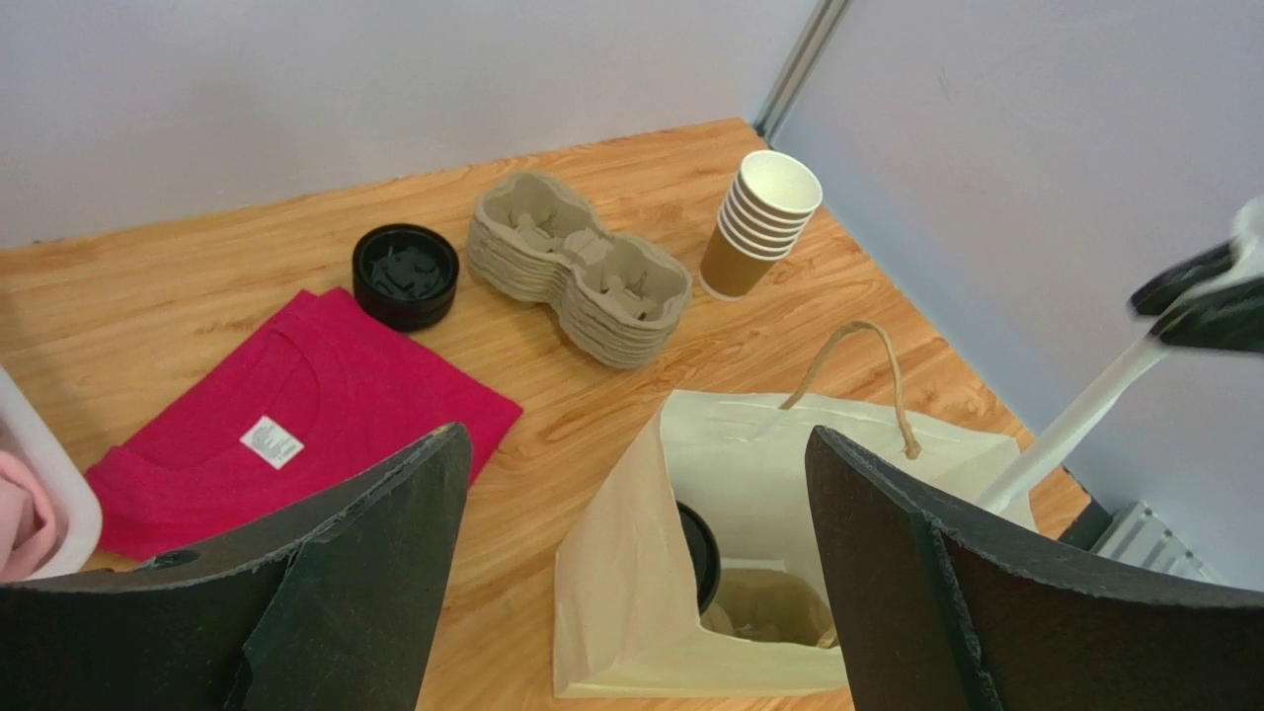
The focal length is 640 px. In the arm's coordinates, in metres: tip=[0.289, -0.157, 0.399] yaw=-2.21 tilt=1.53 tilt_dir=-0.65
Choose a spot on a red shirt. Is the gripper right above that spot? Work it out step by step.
Red shirt: pixel (297, 415)
Spot straight below the gripper: below the picture
Gap right in the picture ≈ -0.176 m
Gap up in the picture ≈ 0.195 m
Picture right, in the arm's axes = (cos(yaw), sin(yaw)) = (cos(-2.21), sin(-2.21)) = (-0.597, -0.803)
Picture up, in the arm's axes = (-sin(yaw), cos(yaw)) = (0.803, -0.597)
Move = gap right × picture right + gap up × picture up = -0.176 × (-0.597, -0.803) + 0.195 × (0.803, -0.597) = (0.262, 0.025) m
Target = tip + move = (0.289, -0.157) + (0.262, 0.025) = (0.551, -0.132) m
Distance to move = √(0.262² + 0.025²) = 0.263 m
Lined up (within 0.02 m)? 0.263 ≥ 0.02, so no
